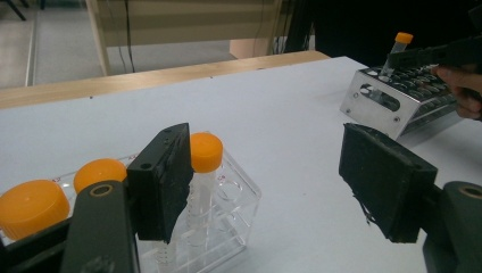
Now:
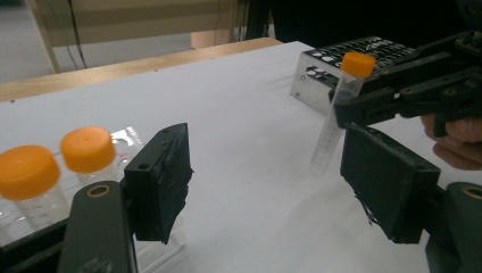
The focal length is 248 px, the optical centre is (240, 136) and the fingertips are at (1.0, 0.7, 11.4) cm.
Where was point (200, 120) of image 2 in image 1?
[255, 129]
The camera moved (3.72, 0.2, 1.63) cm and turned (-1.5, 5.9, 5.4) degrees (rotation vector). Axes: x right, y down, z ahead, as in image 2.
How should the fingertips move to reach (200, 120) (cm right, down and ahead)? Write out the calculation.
Same point in image 1: (255, 129)
Lens distortion: small
With the camera's turn undone = (255, 129) rotated by (1.5, -5.9, -5.4) degrees = (228, 122)
Shift in x = 228 − 200 = 28 px
Pixels from centre = 228 − 240 = -12 px
Depth = (focal length × move right − pixels from centre × move ahead) / shift = (248 × 3.72 − (-12) × 1.63) / 28 = (922.56 − (-19.56)) / 28 = 942.12 / 28 = 33.6 cm
Right of the camera = (x − centre x) × depth / focal length = (200 − 240) × 33.6 / 248 = -5.4 cm
Down from the camera = (y − centre y) × depth / focal length = (120 − 136) × 33.6 / 248 = -2.2 cm
From the fingertips = (right, down, depth) − fingertips = (-5.4, -2.2, 33.6) − (1.0, 0.7, 11.4) = (-6.4, -2.9, 22.2) cm
Would closing now pinch that exact spot? no
